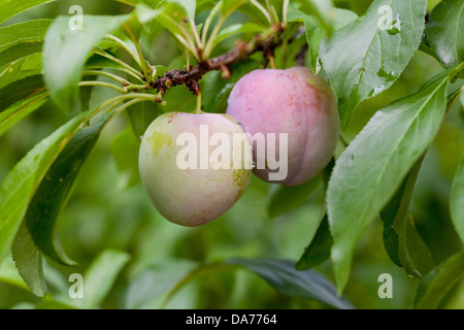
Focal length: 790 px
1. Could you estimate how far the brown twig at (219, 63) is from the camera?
11.2 inches
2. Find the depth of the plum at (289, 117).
12.3 inches
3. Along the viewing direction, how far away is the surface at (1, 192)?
10.7 inches
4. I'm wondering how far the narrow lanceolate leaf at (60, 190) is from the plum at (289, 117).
3.7 inches
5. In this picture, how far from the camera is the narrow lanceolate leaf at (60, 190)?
11.9 inches
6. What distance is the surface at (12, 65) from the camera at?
12.5 inches
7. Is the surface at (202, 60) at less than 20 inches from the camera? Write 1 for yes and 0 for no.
1
